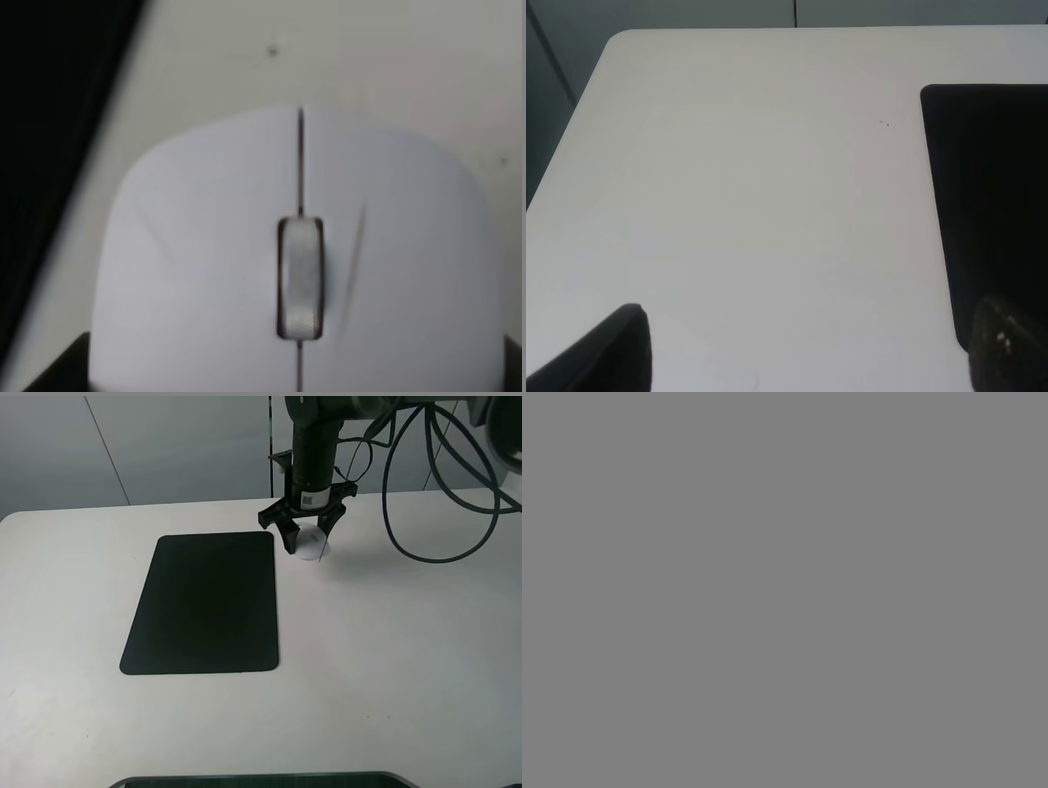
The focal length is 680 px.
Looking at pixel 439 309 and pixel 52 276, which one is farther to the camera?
pixel 52 276

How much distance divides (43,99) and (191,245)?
0.290 ft

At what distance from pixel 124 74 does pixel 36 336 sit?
0.077 meters

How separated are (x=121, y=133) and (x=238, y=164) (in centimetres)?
8.3

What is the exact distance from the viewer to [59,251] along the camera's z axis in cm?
17.9

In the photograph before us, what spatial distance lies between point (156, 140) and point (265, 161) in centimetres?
8.2

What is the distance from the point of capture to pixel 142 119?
0.167 metres

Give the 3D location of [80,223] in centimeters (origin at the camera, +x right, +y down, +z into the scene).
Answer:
(-4.7, 0.7, 17.6)

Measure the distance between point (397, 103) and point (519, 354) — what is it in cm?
7.6

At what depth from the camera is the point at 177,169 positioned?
0.311 ft

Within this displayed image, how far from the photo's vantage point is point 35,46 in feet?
0.517

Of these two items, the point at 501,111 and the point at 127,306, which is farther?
the point at 501,111

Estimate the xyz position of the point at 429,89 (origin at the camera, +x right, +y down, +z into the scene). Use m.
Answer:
(0.041, -0.026, 0.165)

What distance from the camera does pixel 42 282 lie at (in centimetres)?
18.2

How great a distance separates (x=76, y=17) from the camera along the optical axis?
0.156 m

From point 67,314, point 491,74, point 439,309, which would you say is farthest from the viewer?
point 67,314

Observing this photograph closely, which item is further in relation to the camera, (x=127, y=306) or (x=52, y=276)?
(x=52, y=276)

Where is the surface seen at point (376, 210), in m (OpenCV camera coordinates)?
(0.015, 0.002, 0.090)

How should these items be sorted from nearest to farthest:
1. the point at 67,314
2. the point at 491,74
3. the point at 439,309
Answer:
the point at 439,309
the point at 491,74
the point at 67,314

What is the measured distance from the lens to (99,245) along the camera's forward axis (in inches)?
7.02

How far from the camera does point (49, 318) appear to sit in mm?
186

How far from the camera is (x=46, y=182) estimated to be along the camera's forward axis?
0.170 meters
